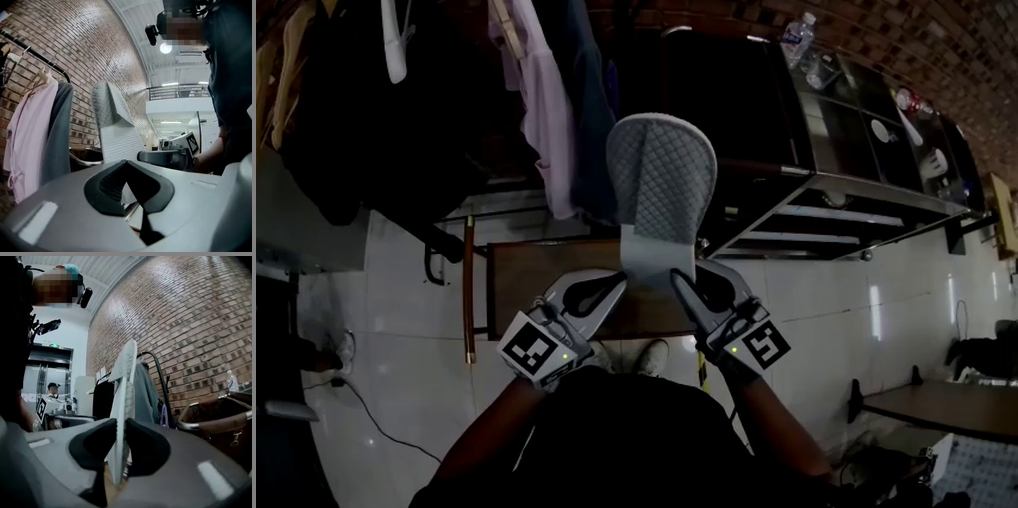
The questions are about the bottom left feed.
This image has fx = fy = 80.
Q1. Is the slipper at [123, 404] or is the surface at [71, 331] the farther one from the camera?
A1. The surface at [71, 331]

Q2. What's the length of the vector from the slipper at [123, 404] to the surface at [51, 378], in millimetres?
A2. 3007 mm

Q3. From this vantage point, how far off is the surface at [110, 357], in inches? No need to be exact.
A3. 54 in

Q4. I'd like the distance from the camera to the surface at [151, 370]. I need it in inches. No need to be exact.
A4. 30 in

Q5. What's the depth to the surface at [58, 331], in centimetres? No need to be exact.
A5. 207 cm

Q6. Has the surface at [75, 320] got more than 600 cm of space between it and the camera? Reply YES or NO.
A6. NO

